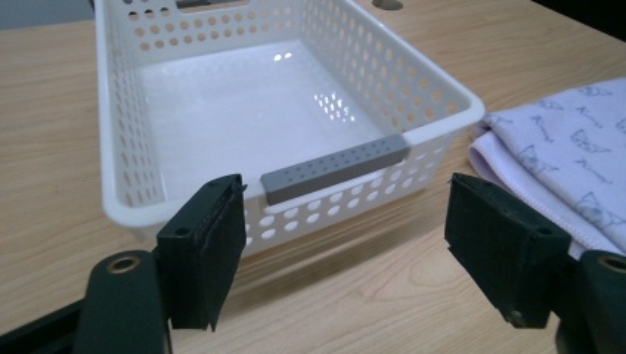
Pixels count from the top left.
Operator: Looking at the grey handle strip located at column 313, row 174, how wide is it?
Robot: ~1.4 cm
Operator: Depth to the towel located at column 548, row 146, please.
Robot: ~25.9 cm
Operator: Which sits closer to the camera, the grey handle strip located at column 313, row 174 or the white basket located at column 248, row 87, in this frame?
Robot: the grey handle strip
